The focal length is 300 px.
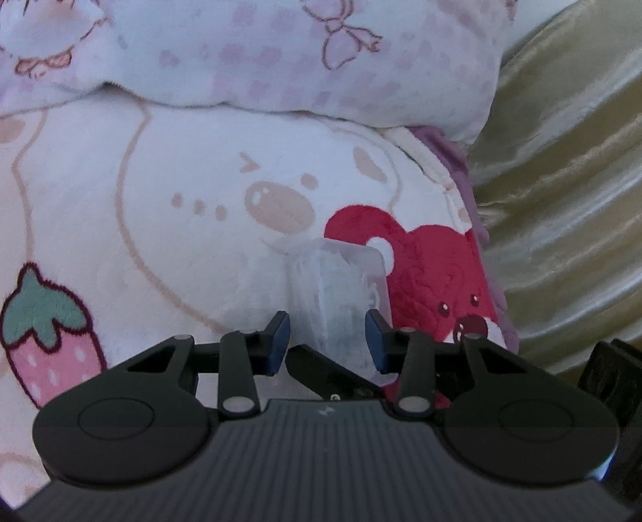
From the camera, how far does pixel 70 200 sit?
0.120m

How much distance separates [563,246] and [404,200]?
15.86 inches

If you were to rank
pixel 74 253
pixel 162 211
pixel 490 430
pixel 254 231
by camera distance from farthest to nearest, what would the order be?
pixel 254 231 → pixel 162 211 → pixel 74 253 → pixel 490 430

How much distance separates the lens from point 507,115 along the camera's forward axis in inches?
20.50

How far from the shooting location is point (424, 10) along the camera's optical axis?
182mm

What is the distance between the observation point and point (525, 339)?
451 millimetres

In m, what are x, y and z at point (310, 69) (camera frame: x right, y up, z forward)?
(-0.009, 0.127, 0.189)

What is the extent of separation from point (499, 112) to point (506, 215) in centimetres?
23.1

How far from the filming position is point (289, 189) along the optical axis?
20.0cm

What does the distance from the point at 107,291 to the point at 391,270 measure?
0.185 m

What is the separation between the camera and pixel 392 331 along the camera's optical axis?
0.117 meters

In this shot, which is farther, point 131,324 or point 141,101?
point 141,101

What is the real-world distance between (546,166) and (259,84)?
0.601m

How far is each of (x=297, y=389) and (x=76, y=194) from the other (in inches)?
6.53

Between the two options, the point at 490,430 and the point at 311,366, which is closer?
the point at 490,430

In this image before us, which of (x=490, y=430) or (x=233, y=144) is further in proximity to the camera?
(x=233, y=144)

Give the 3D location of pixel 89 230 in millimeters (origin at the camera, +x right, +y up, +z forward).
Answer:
(-123, 9, 123)

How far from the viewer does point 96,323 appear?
11.1 centimetres

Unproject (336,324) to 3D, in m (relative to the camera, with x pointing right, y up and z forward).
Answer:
(0.006, -0.039, 0.147)

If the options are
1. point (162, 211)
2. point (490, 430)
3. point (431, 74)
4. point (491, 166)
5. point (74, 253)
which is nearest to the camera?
point (490, 430)

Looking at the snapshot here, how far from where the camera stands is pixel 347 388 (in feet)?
0.360

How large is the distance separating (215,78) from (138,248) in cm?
12.2

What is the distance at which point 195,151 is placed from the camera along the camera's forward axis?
0.171 meters
